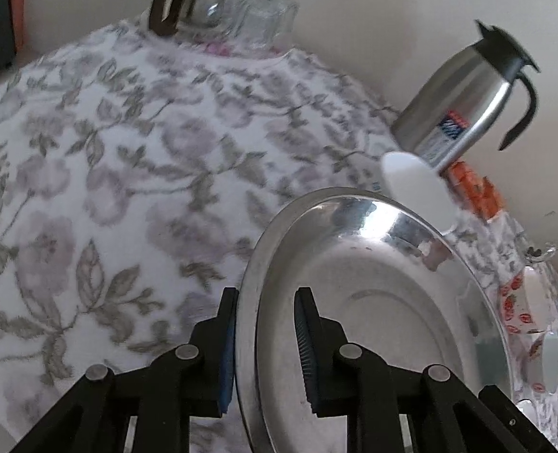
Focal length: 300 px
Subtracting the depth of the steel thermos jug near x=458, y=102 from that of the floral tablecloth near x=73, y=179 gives -12.3 cm.
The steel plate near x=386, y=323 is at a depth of 17.9 cm.
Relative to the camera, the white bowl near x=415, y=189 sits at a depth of 34.7 cm.
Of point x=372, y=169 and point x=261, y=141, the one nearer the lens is point x=261, y=141.
